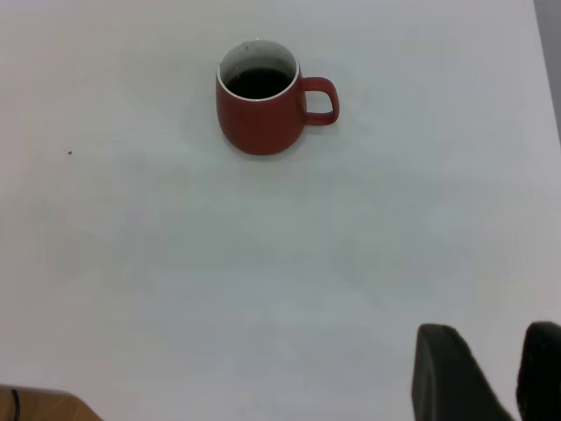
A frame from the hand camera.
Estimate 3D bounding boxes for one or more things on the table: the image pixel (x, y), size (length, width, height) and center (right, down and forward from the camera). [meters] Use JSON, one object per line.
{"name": "red mug", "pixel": [266, 126], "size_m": [0.118, 0.084, 0.088], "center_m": [-0.004, -0.106, 0.559]}

